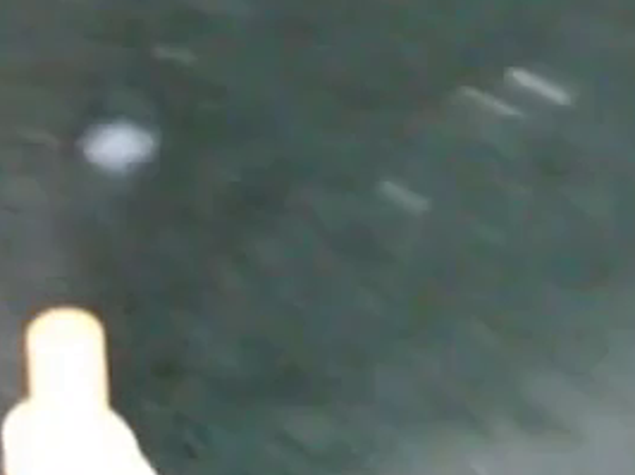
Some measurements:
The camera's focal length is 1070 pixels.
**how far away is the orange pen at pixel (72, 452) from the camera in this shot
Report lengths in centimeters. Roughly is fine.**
Its depth is about 11 centimeters.

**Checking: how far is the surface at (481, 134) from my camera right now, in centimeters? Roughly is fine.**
Roughly 12 centimeters from the viewpoint.

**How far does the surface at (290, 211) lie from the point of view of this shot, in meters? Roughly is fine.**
Its depth is about 0.12 meters.

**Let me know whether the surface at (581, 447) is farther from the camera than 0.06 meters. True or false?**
True.

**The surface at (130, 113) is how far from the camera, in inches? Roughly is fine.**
Around 5 inches.

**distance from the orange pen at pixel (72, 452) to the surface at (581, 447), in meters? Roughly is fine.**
0.06 meters

